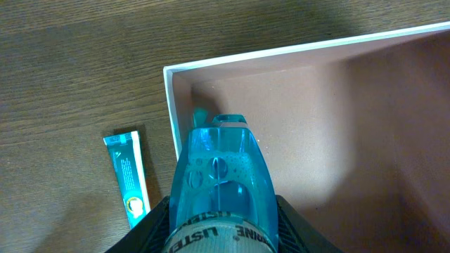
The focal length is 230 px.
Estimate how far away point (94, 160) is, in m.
0.231
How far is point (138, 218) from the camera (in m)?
0.216
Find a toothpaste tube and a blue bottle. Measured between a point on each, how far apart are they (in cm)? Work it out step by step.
Toothpaste tube: at (122, 143), depth ≈ 22.0 cm
Blue bottle: at (222, 182), depth ≈ 7.3 cm
Difference in the image plane ≈ 9.9 cm
Depth difference = 22.0 - 7.3 = 14.7 cm
Straight-line distance = sqrt(difference in the image plane^2 + depth difference^2) = sqrt(9.9^2 + 14.7^2) = 17.7 cm
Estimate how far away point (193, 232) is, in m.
0.065
